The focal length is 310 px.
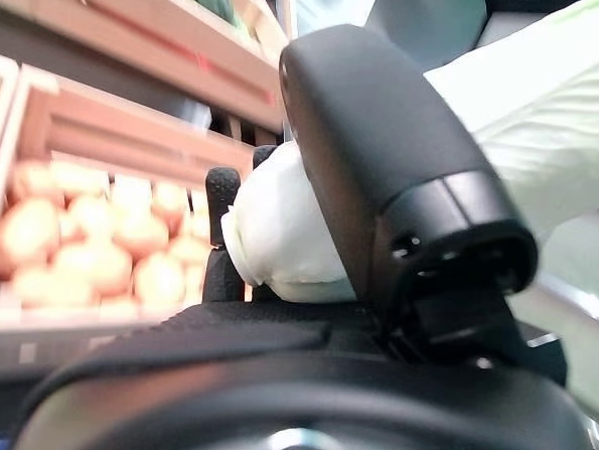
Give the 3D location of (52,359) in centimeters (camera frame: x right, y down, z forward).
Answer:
(-24.7, 13.5, 31.3)

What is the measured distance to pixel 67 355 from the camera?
31.8 centimetres

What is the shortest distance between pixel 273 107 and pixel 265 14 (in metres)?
0.236

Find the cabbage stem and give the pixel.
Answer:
(286, 231)

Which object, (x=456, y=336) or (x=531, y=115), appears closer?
(x=456, y=336)

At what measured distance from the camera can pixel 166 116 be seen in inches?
22.13

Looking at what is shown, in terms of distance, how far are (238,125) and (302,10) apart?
16.00 inches

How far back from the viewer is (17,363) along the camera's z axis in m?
0.296

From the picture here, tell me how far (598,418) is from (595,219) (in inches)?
38.49

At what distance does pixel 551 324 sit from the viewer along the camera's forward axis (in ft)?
5.332

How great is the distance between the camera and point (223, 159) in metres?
0.630

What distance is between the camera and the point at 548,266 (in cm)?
169.7

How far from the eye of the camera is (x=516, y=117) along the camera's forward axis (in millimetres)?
90

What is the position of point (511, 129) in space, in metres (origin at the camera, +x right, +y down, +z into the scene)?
(0.064, -0.029, 0.091)

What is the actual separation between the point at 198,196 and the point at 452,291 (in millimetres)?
622

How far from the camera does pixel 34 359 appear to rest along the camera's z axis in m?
0.302
